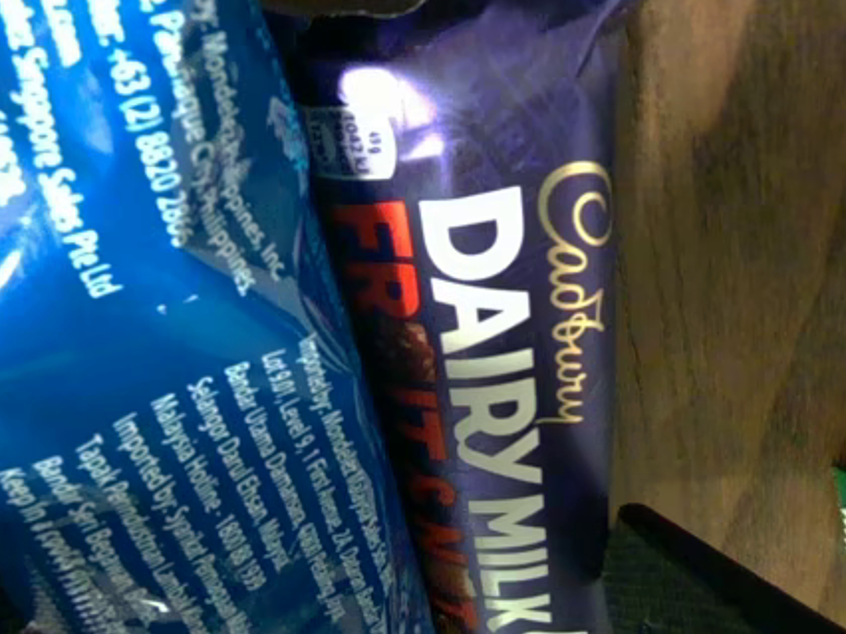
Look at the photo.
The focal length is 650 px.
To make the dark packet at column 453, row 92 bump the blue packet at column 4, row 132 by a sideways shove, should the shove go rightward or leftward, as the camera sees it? leftward
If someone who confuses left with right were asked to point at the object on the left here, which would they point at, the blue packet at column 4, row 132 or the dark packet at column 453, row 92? the dark packet
